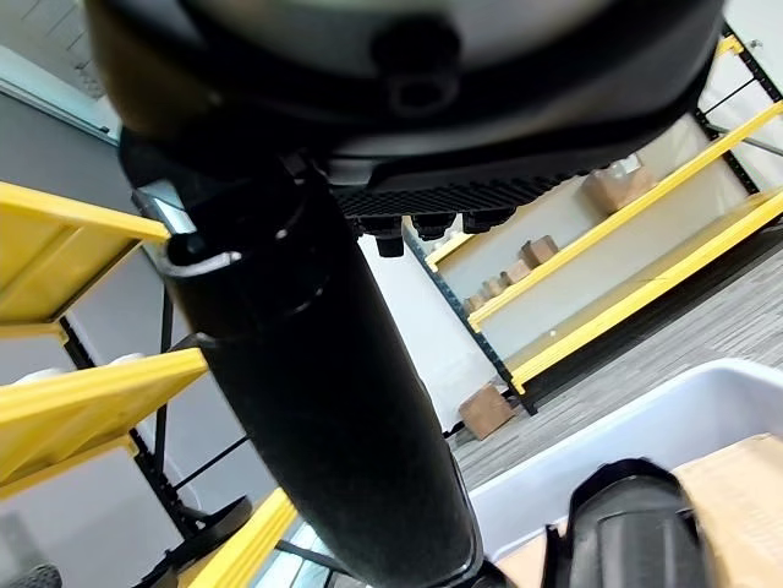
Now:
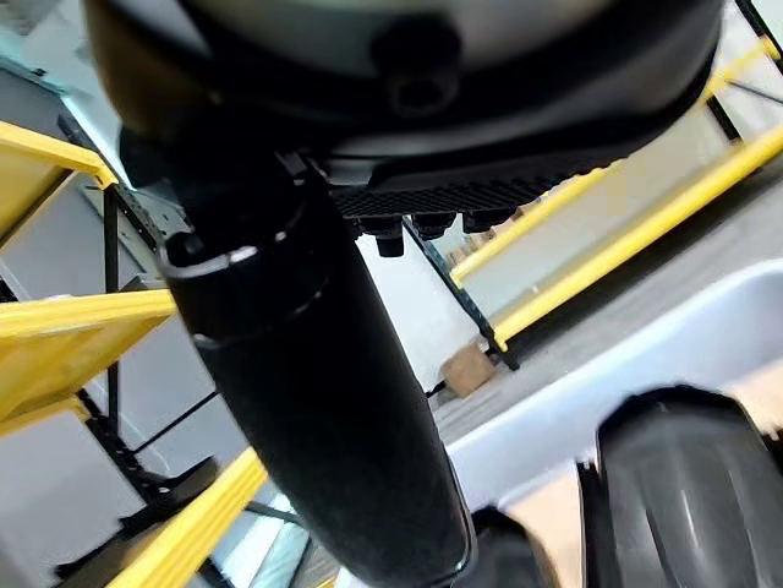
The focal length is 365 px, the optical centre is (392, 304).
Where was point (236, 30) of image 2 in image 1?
on the gripper
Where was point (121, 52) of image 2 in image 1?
on the gripper
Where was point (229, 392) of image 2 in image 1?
on the gripper
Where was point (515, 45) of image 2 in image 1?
on the gripper
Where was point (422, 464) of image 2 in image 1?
on the gripper
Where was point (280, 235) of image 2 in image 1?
on the gripper
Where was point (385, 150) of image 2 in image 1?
on the gripper
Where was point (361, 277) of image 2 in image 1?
on the gripper
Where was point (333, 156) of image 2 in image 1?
on the gripper
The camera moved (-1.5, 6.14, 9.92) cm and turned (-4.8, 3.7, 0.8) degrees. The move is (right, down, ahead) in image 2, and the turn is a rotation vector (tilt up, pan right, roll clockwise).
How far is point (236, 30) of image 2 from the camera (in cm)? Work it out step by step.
Match in image 1: it moves with the camera, so can't triangulate
Depth ≈ 3.8 cm
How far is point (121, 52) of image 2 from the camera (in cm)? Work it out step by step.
Match in image 1: it moves with the camera, so can't triangulate
Depth ≈ 4.1 cm
